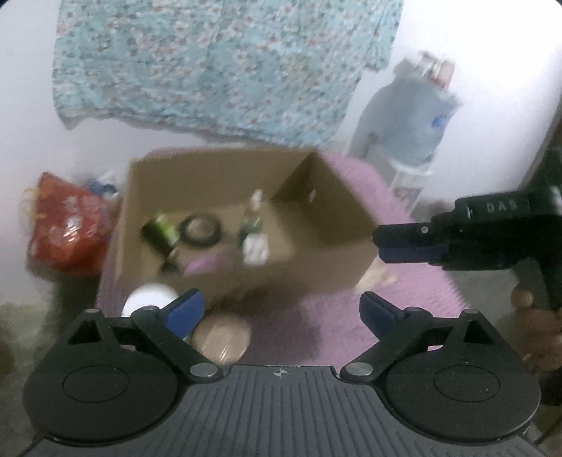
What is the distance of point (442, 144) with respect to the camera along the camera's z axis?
4.145 ft

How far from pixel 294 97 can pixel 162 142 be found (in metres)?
0.57

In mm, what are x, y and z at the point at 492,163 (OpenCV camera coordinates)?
(1606, -514, 1476)

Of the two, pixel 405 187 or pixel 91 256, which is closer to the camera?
pixel 91 256

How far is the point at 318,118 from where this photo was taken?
104.3 centimetres

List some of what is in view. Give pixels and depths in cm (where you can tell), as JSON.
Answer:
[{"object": "red bag", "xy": [66, 229], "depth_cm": 56.2}, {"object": "white jar", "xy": [149, 297], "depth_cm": 20.1}, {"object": "open cardboard box", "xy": [330, 197], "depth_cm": 40.3}, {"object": "water jug", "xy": [411, 120]}, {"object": "floral cloth", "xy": [217, 67], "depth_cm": 79.9}, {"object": "pink mat", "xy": [316, 316], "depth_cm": 33.6}]

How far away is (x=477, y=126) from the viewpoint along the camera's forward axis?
120.4 cm

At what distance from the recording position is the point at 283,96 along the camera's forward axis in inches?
37.16

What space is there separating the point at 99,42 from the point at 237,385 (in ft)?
3.57

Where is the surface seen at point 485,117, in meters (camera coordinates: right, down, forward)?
(1.283, -0.707, 1.161)

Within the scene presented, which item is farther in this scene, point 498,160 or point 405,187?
point 498,160

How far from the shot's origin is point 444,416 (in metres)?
0.04

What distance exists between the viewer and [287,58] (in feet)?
2.73

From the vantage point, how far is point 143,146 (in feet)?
3.13

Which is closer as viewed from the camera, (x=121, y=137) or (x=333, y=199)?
(x=333, y=199)

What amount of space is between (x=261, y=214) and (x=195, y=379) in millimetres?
406

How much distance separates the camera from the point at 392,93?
1.02m

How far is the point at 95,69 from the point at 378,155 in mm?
1270
